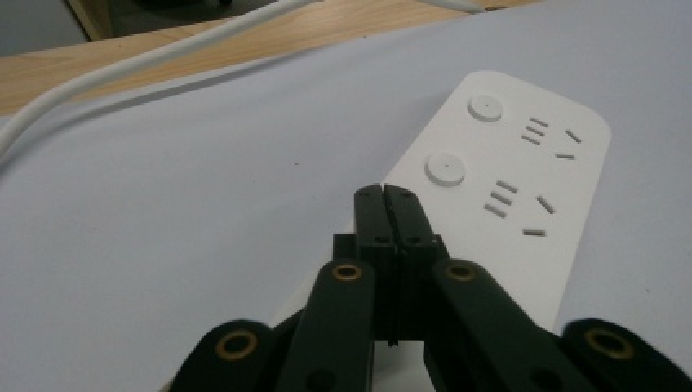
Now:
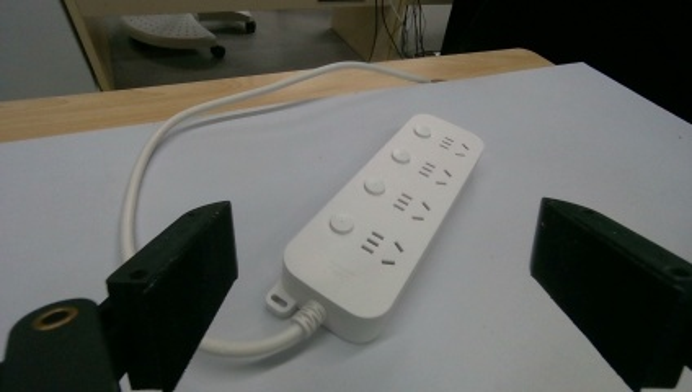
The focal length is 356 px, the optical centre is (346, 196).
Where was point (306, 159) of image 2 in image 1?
[270, 167]
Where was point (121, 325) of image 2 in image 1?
on the gripper
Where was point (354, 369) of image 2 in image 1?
out of view
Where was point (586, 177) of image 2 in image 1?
out of view
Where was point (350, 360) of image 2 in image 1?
out of view
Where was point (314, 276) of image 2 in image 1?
out of view
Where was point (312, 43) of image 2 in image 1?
out of view
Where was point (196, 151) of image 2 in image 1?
[79, 163]
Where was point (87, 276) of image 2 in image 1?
out of view
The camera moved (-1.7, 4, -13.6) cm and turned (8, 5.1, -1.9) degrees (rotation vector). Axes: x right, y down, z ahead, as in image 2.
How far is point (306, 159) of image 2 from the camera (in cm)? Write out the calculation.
Same point in image 1: (270, 167)
Lens distortion: small
With the camera's turn undone = (270, 167) rotated by (-8, -5.1, 1.9) degrees = (236, 214)
Shift in x = 236 − 306 = -70 px
Pixels from centre = 236 − 346 = -110 px
Depth = (focal length × move right − pixels from centre × move ahead) / shift = (356 × (-1.7) − (-110) × (-13.6)) / (-70) = (-605.2 − 1496) / (-70) = -2101.2 / (-70) = 30.0 cm
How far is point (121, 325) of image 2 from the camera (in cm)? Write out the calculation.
Same point in image 1: it moves with the camera, so can't triangulate
Depth by eye ≈ 6.2 cm
